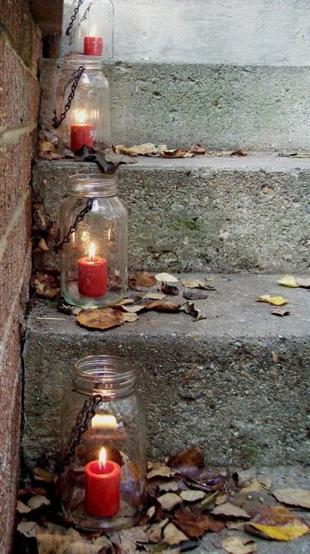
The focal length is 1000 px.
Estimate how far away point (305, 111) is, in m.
2.086
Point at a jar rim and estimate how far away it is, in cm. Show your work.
Pixel: (105, 376)
Edges: (73, 373), (136, 378)
Apparent size = sqrt((136 - 73)**2 + (378 - 373)**2) = 63 px
Physical size ~ 8.7 cm
Depth = focal length * physical size / apparent size = 1000 * 8.7 / 63 = 138.1 cm
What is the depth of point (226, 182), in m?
1.796
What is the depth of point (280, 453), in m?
1.499
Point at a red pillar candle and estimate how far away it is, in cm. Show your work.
Pixel: (102, 487)
Edges: (102, 448), (102, 516)
Apparent size = 516 - 448 = 68 px
Physical size ~ 9.1 cm
Depth = focal length * physical size / apparent size = 1000 * 9.1 / 68 = 133.8 cm
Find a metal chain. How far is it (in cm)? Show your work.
Pixel: (79, 430)
Edges: (57, 473), (97, 394)
Apparent size = sqrt((97 - 57)**2 + (473 - 394)**2) = 89 px
Physical size ~ 12.2 cm
Depth = focal length * physical size / apparent size = 1000 * 12.2 / 89 = 137.1 cm
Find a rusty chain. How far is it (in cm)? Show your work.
Pixel: (69, 98)
Edges: (54, 128), (83, 66)
Apparent size = sqrt((83 - 54)**2 + (128 - 66)**2) = 68 px
Physical size ~ 13.0 cm
Depth = focal length * physical size / apparent size = 1000 * 13.0 / 68 = 191.2 cm
